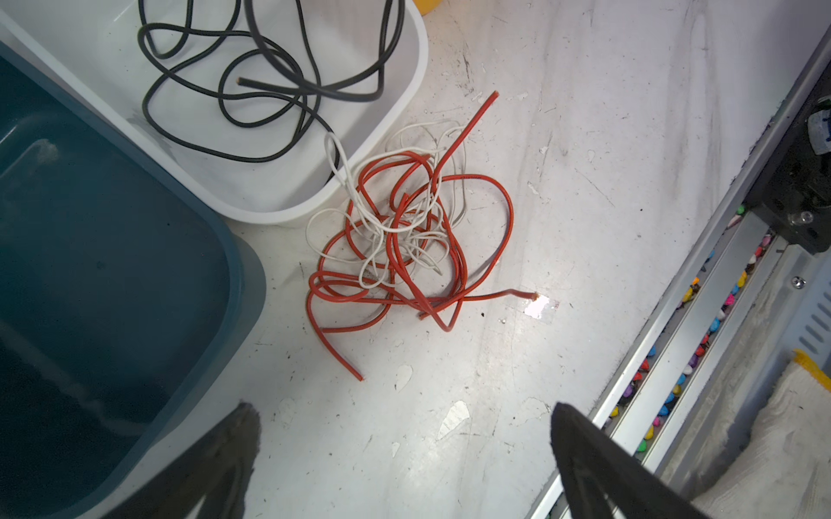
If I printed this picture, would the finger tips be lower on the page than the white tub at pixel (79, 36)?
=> yes
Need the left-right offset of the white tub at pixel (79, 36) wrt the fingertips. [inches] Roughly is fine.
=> left by 9 in
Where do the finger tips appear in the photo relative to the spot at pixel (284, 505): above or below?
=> above
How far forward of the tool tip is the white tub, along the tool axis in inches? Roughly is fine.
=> 7 in
